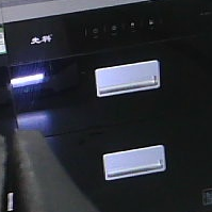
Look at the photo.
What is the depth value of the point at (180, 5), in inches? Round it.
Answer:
approximately 53 in
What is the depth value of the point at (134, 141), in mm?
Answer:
approximately 1454 mm
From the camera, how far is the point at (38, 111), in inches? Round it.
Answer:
approximately 53 in
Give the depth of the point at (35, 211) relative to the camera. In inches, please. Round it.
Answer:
approximately 3 in
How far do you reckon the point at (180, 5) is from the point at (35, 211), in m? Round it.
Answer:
approximately 1.30 m
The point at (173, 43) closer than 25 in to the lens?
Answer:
no
